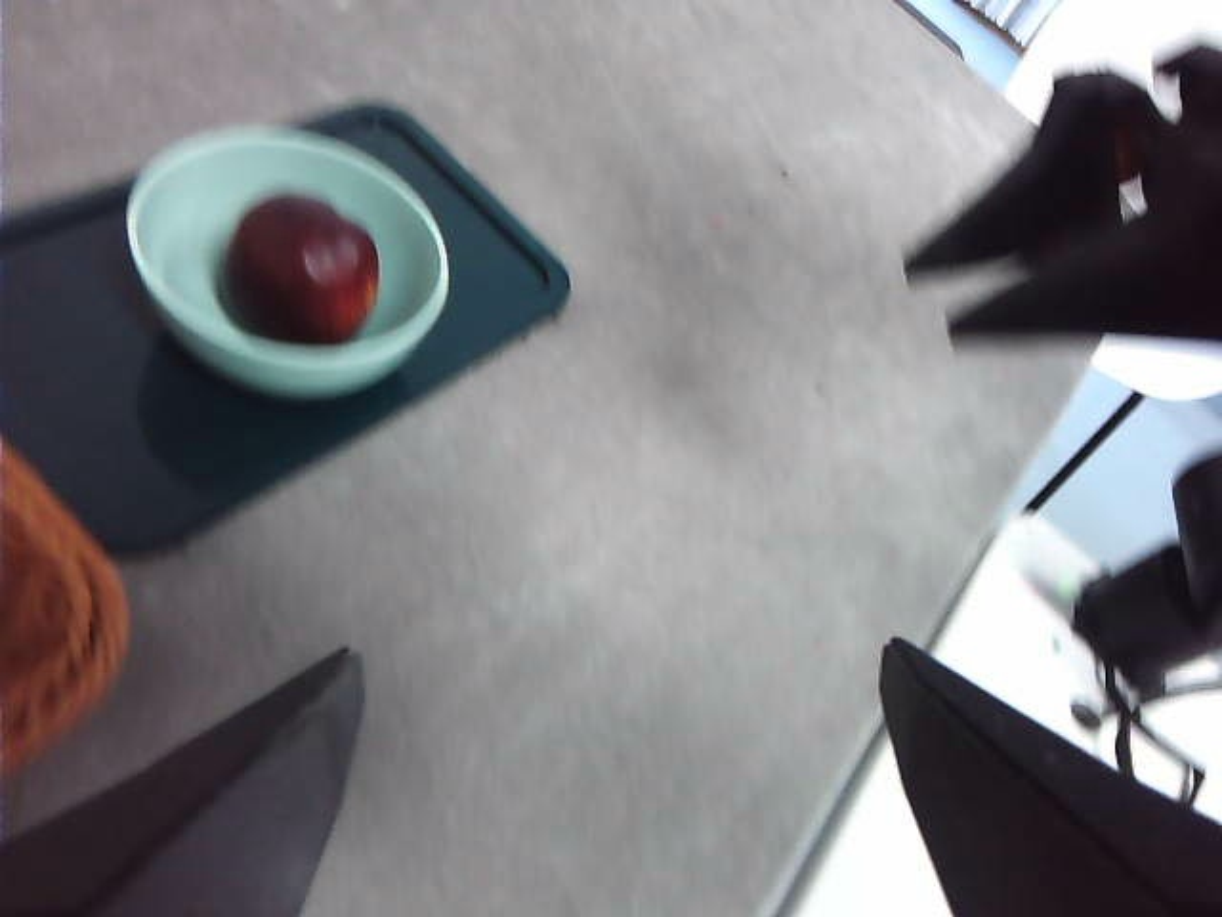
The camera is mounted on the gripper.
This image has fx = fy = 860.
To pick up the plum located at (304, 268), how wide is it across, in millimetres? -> 61 millimetres
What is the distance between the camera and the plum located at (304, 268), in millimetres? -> 351 millimetres
